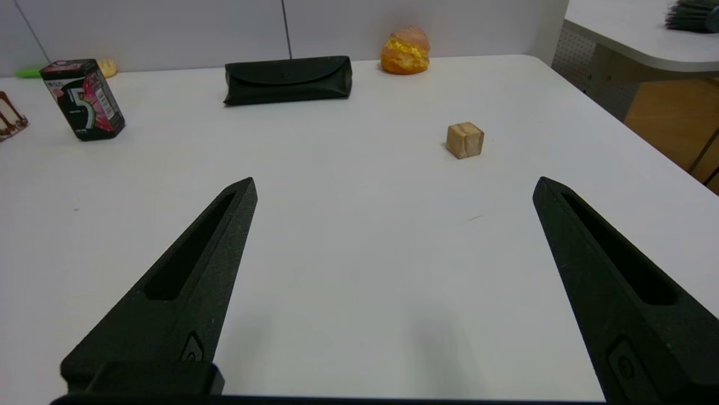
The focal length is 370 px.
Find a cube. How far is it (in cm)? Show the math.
Position in the image: (465, 139)
Edge pixels: (446, 140), (483, 140)
Size in pixels = 483 - 446 = 37 px
True size ~ 3.5 cm
Depth = focal length * true size / size in pixels = 370 * 3.5 / 37 = 35.0 cm
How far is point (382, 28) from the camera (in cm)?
58.1
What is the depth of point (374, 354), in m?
0.20
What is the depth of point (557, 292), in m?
0.23
